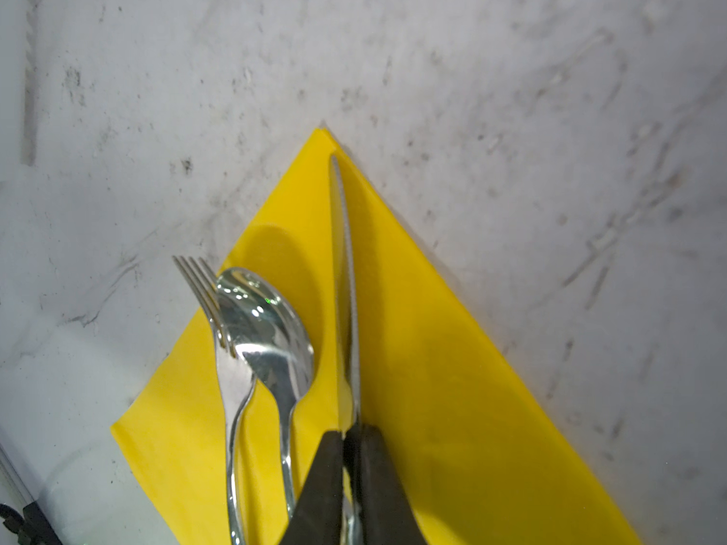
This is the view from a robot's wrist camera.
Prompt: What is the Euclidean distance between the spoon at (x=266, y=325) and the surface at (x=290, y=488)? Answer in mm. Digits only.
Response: 61

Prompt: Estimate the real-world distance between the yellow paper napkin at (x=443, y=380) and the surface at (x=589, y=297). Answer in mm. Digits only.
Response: 36

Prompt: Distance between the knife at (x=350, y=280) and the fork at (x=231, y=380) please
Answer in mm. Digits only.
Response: 71

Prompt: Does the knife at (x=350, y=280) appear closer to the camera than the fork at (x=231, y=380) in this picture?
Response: yes

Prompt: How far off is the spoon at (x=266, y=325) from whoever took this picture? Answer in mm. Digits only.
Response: 94

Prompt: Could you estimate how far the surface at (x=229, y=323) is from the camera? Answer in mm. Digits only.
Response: 98

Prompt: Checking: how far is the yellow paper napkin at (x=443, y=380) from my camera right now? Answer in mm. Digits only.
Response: 83

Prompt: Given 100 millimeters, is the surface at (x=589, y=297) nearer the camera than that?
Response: yes

